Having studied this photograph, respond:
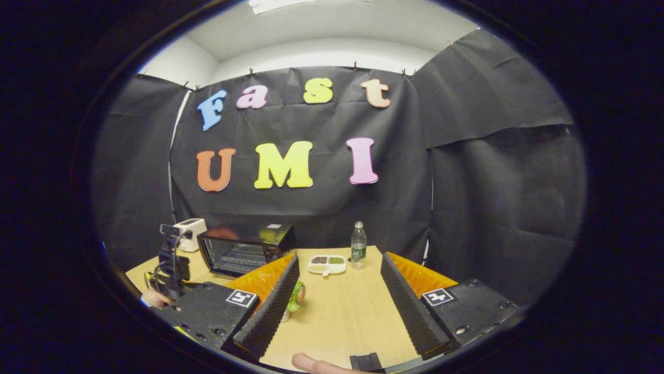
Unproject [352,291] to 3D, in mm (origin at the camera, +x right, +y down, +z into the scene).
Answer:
(61, 366, 446)

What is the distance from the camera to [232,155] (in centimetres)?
89.0

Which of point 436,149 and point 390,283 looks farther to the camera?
point 436,149

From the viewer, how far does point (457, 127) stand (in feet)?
2.04

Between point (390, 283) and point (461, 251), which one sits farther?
point (461, 251)

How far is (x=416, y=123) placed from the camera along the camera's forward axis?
3.047 ft

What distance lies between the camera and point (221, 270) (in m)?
0.45

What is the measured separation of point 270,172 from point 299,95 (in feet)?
1.97

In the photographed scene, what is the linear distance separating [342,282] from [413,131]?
3.369 feet

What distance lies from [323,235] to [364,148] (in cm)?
62.5

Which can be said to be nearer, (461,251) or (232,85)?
(461,251)

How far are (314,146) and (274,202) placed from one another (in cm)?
43.9

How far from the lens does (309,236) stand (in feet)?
3.13

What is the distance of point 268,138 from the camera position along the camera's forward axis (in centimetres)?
92.2

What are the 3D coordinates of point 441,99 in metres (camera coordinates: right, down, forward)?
(0.625, -0.594, 0.680)

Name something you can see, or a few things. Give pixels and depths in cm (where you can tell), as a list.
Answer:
- small divided dish (327,263): 63.0 cm
- oven (244,249)

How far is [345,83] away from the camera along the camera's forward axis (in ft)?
3.05

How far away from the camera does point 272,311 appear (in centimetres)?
6.2
